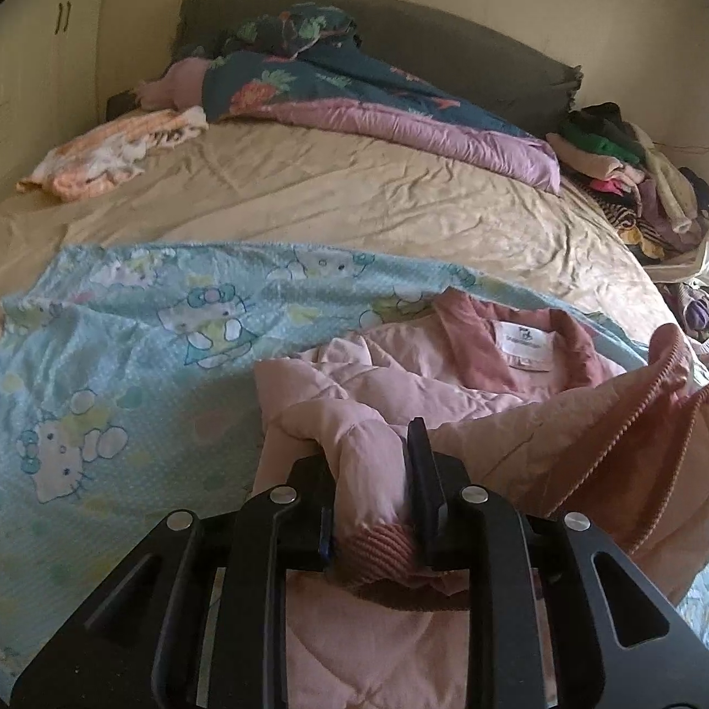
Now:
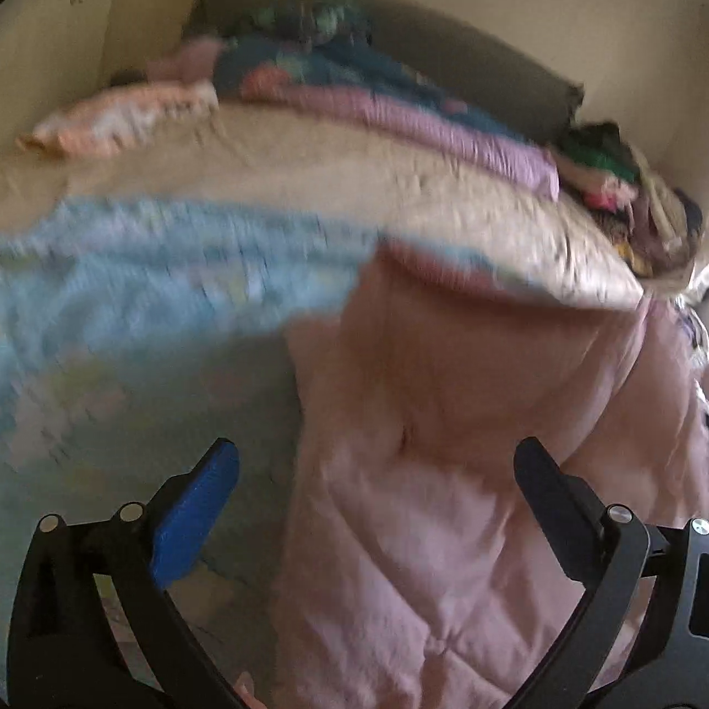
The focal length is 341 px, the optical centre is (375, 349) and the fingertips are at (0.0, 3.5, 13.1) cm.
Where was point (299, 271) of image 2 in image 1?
[274, 305]
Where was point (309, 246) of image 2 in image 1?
[286, 277]
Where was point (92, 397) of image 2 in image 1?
[100, 437]
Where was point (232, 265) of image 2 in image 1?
[213, 305]
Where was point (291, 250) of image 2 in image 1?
[268, 283]
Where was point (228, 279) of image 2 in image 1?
[209, 321]
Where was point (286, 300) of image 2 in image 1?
[261, 338]
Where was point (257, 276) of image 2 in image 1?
[235, 315]
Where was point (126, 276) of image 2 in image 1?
[120, 324]
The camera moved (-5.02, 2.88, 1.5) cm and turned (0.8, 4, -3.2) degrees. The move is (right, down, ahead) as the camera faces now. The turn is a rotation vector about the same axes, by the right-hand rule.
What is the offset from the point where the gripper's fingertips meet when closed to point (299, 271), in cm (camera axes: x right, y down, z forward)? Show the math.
Match in image 1: (274, 305)
Lens distortion: small
Without the rotation = (274, 305) rotated by (-0.8, -4, 3.2) degrees = (250, 303)
Shift in x = 250 − 299 = -49 px
Pixels from centre = 250 − 375 = -125 px
Depth = (focal length × move right − pixels from centre × move ahead) ÷ shift = (341 × (-5.02) − (-125) × 1.5) ÷ (-49) = (-1711.82 − (-187.5)) ÷ (-49) = -1524.32 ÷ (-49) = 31.1 cm
Right of the camera ≈ -7.2 cm
Down from the camera ≈ -7.4 cm
Offset = (right, down, depth) − fingertips = (-7.2, -7.4, 31.1) − (0.0, 3.5, 13.1) = (-7.2, -10.9, 18.0) cm
If I closed now, would that point be between the fingertips? no
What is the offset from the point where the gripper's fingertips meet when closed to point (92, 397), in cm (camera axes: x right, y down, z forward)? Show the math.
Match in image 1: (100, 437)
Lens distortion: too large to triangulate
Depth ≈ 17.3 cm
Right of the camera ≈ -19.5 cm
Down from the camera ≈ 3.3 cm
Offset = (right, down, depth) − fingertips = (-19.5, 3.3, 17.3) − (0.0, 3.5, 13.1) = (-19.5, -0.2, 4.2) cm
If I closed now, would that point be between the fingertips? no
